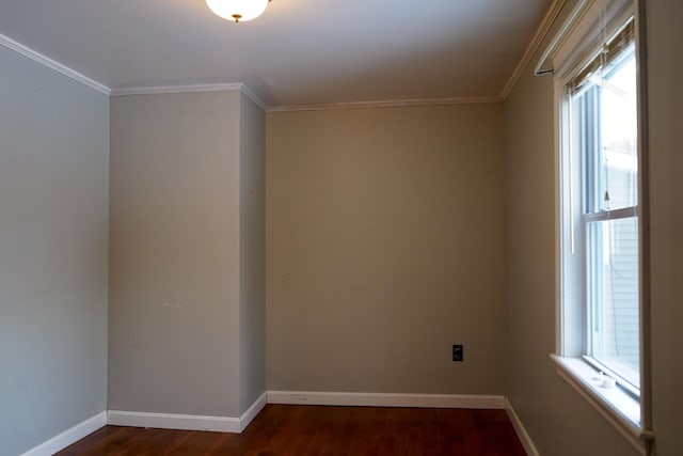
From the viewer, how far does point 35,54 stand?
8.39 feet

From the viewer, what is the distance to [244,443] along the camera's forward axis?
2.83 meters

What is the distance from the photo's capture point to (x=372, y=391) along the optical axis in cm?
346

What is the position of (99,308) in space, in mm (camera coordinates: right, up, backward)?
(-1636, -542, -3090)

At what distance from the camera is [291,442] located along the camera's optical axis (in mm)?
2842

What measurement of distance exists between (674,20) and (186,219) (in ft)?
9.08

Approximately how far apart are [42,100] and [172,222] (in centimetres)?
102

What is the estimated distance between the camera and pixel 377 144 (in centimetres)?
349

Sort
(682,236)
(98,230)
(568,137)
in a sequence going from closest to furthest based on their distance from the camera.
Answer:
(682,236) < (568,137) < (98,230)

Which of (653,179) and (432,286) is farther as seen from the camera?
(432,286)

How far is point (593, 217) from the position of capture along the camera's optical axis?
183 cm

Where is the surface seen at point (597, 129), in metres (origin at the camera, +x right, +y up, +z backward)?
(1.03, 0.40, -1.84)

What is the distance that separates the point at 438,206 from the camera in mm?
3432

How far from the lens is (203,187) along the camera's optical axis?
309 centimetres

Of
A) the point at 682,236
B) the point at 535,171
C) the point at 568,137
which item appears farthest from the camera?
the point at 535,171

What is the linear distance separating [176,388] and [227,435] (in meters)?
0.48

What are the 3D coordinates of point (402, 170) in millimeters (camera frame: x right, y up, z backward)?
(466, 438, -3469)

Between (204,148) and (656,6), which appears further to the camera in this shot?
(204,148)

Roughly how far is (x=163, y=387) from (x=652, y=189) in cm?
301

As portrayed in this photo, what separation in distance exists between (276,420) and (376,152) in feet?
6.81

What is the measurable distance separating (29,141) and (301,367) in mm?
2328

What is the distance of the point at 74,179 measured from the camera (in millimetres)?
2873
